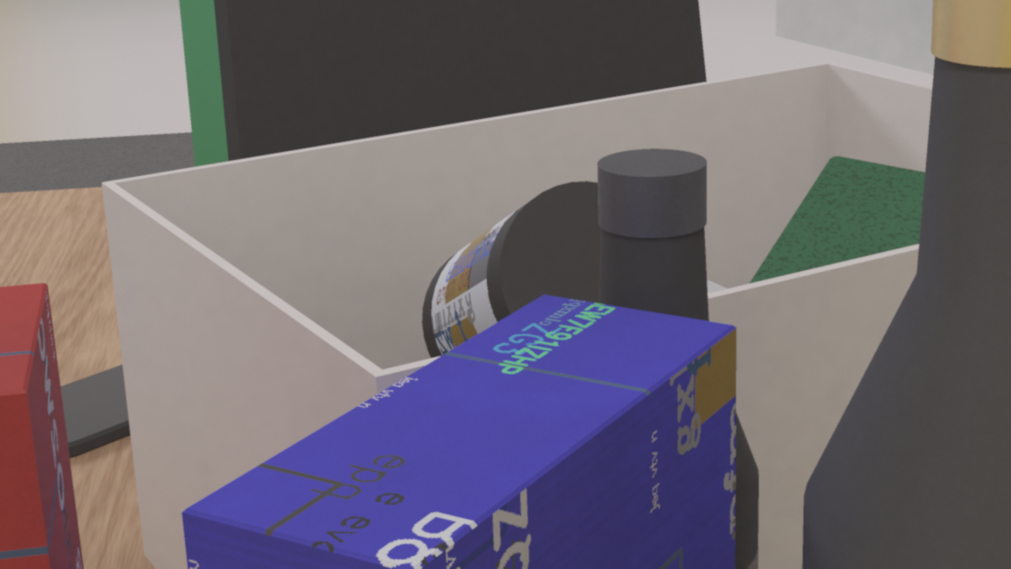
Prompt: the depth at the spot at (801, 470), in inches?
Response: 23.4

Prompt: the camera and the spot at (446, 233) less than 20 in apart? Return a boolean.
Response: false

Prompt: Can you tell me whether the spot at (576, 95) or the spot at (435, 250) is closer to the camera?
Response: spot at (435, 250)

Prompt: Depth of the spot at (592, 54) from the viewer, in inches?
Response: 50.5

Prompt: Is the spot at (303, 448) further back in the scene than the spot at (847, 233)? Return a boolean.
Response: false

